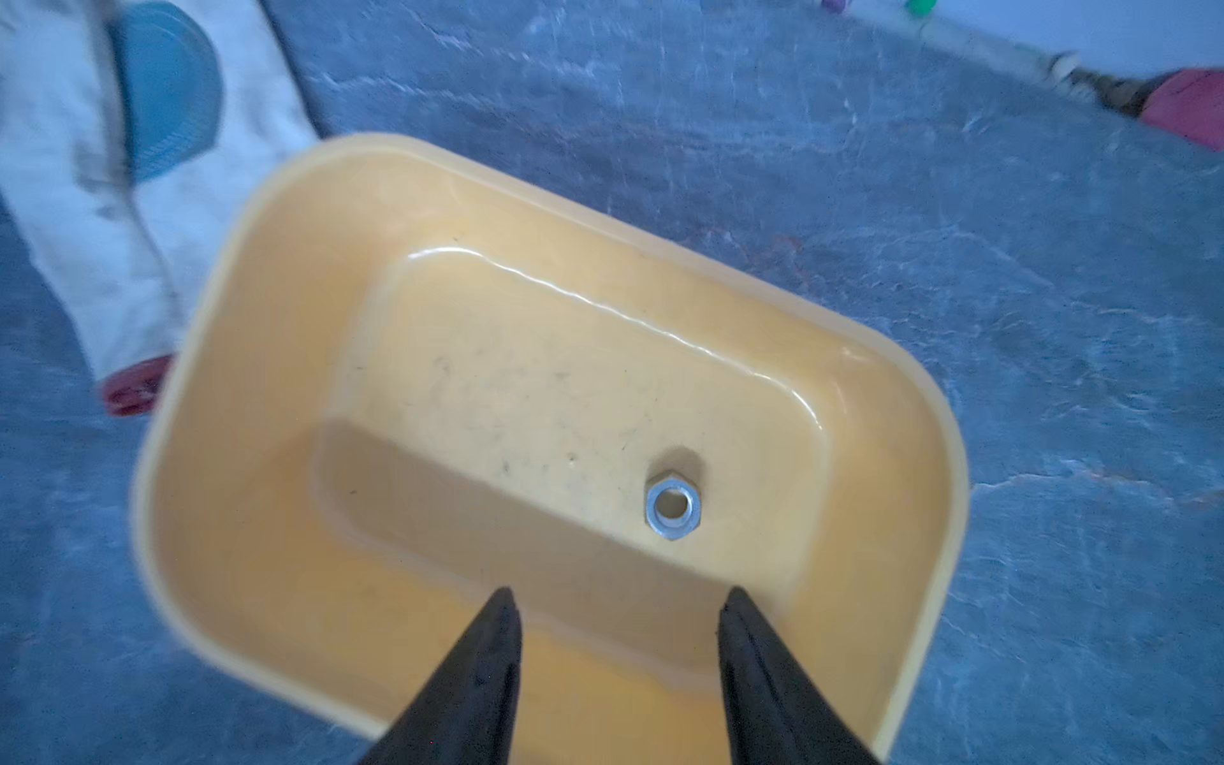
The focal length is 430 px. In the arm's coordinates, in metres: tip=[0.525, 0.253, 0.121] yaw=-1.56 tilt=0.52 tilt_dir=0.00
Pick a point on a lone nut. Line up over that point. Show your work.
Lone nut: pixel (673, 507)
Spot straight below the gripper: (614, 510)
Gap right in the image ~ 0.025 m
Gap up in the image ~ 0.002 m
Image right, in the arm's axes = (cos(yaw), sin(yaw)) = (cos(-1.56), sin(-1.56)) = (0.011, -1.000)
Image up, in the arm's axes = (-sin(yaw), cos(yaw)) = (1.000, 0.011)
Move = gap right * image right + gap up * image up = 0.025 * (0.011, -1.000) + 0.002 * (1.000, 0.011) = (0.002, -0.025) m
Goal = tip + move = (0.525, 0.253) + (0.002, -0.025) = (0.527, 0.228) m
Length of the move = sqrt(0.002**2 + (-0.025)**2) = 0.025 m
Lined up before moving (within 0.02 m)? 0.025 >= 0.02, so no
